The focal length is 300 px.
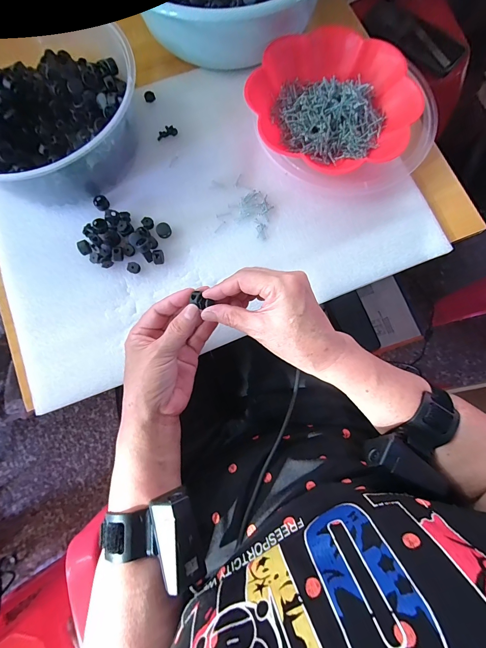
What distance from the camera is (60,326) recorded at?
1.204 ft

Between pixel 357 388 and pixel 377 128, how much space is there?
1.112 feet

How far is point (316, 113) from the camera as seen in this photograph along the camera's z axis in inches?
15.41

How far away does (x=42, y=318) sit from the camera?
0.369 m

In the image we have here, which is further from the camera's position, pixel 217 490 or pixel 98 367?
pixel 98 367

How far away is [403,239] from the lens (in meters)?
0.381

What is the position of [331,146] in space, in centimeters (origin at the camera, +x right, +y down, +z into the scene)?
(11.4, -22.7, 39.0)

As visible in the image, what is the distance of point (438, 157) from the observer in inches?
15.97

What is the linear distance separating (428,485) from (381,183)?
0.348 metres

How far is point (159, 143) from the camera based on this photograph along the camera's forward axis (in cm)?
41.2

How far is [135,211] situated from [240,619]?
0.409 metres

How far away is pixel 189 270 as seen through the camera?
38.0cm

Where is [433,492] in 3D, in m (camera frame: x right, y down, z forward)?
(0.167, 0.147, 0.266)

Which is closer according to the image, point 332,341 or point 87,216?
point 332,341

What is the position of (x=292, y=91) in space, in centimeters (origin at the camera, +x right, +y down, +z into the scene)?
(6.6, -30.9, 40.5)

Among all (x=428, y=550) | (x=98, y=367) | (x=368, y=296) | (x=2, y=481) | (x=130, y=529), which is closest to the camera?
(x=428, y=550)

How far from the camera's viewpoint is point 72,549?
1.126 feet

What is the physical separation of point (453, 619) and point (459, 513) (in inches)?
3.17

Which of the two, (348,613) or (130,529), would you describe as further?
(130,529)

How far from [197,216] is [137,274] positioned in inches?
4.19

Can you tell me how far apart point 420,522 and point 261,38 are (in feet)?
1.768

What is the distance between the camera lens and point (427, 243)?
0.379 meters

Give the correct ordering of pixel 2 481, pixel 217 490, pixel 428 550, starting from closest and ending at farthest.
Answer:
pixel 428 550
pixel 217 490
pixel 2 481
